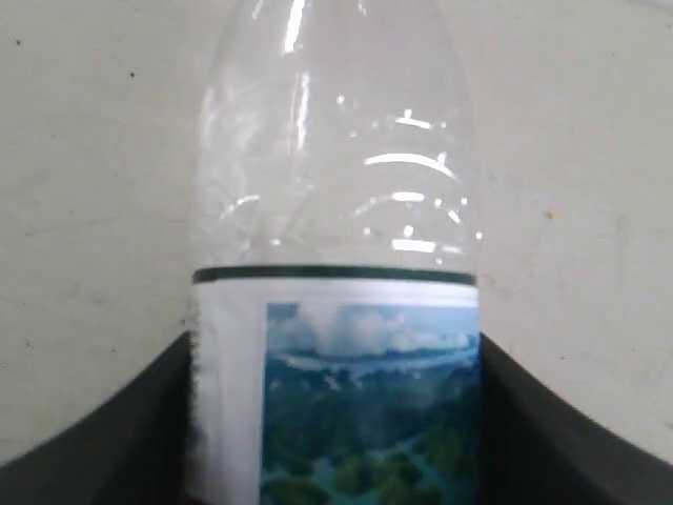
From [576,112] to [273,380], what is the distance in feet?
0.471

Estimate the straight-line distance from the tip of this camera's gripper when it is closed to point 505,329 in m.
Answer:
0.061

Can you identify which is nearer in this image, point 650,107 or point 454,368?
point 454,368

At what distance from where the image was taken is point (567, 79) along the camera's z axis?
17.5cm

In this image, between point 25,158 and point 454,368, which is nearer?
point 454,368

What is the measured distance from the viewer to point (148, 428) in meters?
0.080

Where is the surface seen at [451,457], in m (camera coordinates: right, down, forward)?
(0.018, 0.035, 0.082)

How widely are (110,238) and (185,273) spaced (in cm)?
2.7

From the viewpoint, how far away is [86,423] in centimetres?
7.9

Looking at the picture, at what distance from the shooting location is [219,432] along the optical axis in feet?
0.264

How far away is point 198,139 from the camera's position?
17.5 centimetres

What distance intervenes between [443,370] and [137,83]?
5.93 inches

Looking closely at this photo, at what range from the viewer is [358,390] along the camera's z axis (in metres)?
0.077

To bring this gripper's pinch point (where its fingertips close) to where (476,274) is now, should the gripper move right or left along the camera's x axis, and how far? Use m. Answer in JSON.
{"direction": "right", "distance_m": 0.044}

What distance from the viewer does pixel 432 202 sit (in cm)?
16.0

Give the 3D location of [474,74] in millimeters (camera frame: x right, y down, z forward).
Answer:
(47, -53, 177)

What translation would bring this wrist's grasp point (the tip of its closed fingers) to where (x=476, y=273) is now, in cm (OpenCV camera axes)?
(4.4, -1.9, 4.1)

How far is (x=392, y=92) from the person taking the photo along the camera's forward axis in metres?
0.167

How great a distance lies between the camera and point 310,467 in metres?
0.075

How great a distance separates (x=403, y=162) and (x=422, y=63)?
0.037 metres

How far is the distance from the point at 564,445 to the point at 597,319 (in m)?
0.091

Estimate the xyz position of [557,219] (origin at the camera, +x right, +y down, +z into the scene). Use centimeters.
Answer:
(7.0, -0.4, 16.4)

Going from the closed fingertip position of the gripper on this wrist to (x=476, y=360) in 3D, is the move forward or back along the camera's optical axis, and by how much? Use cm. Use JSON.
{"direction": "back", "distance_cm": 2.4}

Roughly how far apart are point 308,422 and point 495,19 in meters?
0.158
